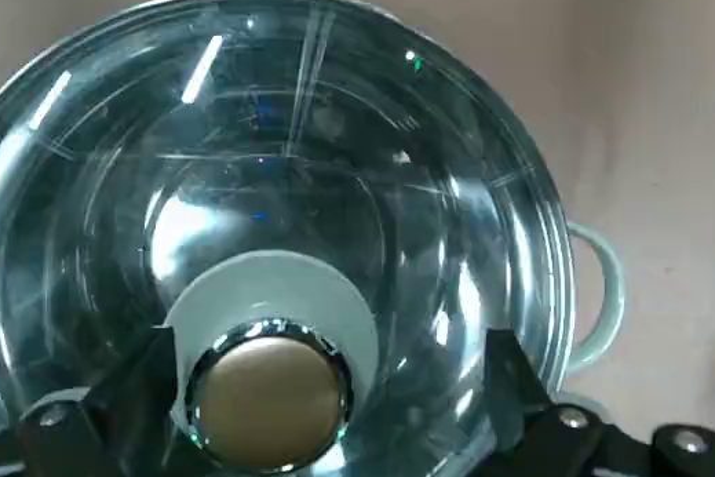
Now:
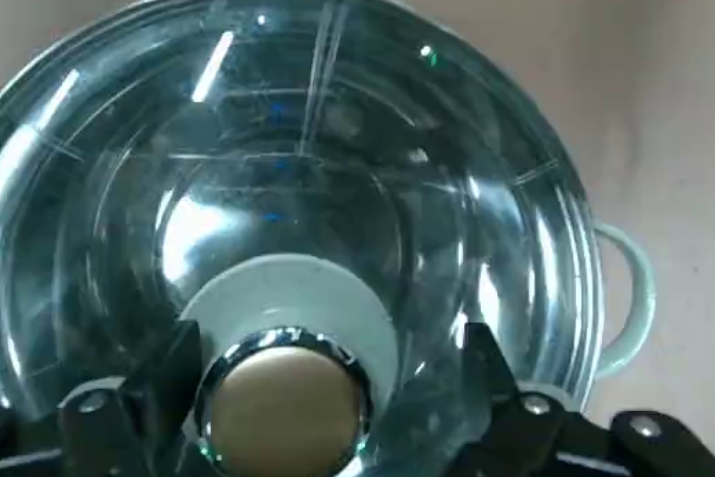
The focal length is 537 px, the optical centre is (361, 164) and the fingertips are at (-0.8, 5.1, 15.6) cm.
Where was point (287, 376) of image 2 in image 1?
[273, 365]
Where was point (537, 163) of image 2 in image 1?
[515, 166]
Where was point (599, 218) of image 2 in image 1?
[574, 219]
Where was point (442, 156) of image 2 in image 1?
[424, 158]
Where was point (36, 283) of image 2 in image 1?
[27, 277]
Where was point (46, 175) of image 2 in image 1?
[38, 174]
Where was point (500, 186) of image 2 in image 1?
[479, 187]
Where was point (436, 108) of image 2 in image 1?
[418, 111]
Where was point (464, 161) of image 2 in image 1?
[445, 163]
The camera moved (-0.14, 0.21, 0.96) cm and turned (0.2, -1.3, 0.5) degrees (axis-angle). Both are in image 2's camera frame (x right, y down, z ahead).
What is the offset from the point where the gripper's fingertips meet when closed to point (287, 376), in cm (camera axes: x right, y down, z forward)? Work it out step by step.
Same point in image 1: (273, 365)
Lens distortion: small
With the camera's turn undone = (273, 365) rotated by (-0.2, 1.3, -0.5) degrees = (287, 367)
Shift in y = 367 - 376 = -9 px, too small to triangulate
Depth ≈ 13.2 cm
Right of the camera = (x - centre x) * depth / focal length = (287 - 361) * 13.2 / 537 = -1.8 cm
Down from the camera = (y - centre y) * depth / focal length = (376 - 164) * 13.2 / 537 = 5.2 cm
Offset = (right, down, depth) - fingertips = (-1.8, 5.2, 13.2) - (-0.8, 5.1, 15.6) = (-1.0, 0.1, -2.4) cm
Would closing now pinch that exact spot? yes
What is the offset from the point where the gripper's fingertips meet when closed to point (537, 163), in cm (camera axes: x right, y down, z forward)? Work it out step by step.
Same point in image 1: (515, 166)
Lens distortion: small
With the camera's turn undone = (515, 166) rotated by (-0.2, 1.3, -0.5) degrees = (528, 166)
Shift in x = 528 - 537 = -9 px, too small to triangulate
Depth ≈ 19.9 cm
Right of the camera = (x - centre x) * depth / focal length = (537 - 361) * 19.9 / 537 = 6.5 cm
Down from the camera = (y - centre y) * depth / focal length = (163 - 164) * 19.9 / 537 = 0.0 cm
Offset = (right, down, depth) - fingertips = (6.5, 0.0, 19.9) - (-0.8, 5.1, 15.6) = (7.3, -5.1, 4.3) cm
Would closing now pinch that exact spot? no
